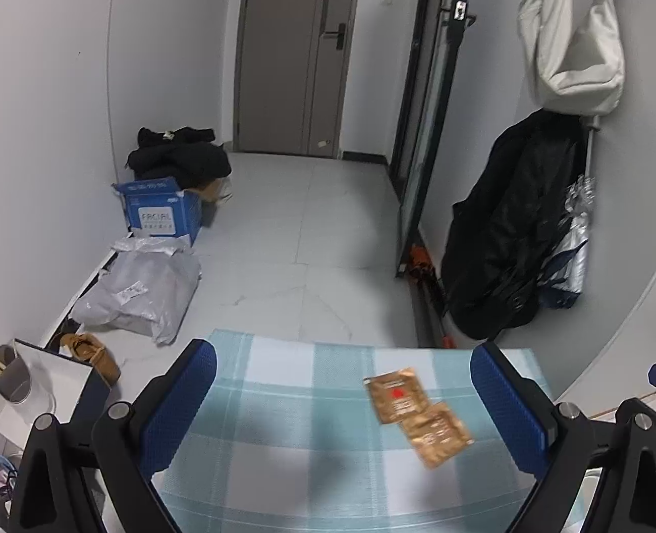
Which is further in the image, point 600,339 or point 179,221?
point 179,221

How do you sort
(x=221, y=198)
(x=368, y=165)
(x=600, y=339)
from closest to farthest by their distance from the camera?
1. (x=600, y=339)
2. (x=221, y=198)
3. (x=368, y=165)

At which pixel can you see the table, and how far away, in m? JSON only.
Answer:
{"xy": [291, 471], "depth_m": 0.232}

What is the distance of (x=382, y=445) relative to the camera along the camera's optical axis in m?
0.259

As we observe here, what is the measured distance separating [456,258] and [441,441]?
0.427m

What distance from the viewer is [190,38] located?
1.202 metres

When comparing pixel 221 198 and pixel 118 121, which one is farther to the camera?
pixel 221 198

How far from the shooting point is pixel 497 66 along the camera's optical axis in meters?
0.616

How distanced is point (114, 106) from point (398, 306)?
4.074ft

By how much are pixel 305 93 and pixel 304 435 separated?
2200 mm

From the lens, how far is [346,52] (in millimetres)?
1773

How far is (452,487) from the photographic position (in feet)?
0.723

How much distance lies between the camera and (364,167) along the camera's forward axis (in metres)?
2.142

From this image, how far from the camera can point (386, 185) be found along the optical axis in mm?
1902

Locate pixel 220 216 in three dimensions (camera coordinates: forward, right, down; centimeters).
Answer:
(138.2, -50.5, -23.0)

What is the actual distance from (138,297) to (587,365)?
101.8 cm

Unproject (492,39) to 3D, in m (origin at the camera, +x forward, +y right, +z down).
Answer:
(0.614, 0.461, -0.647)

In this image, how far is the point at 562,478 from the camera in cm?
3.8
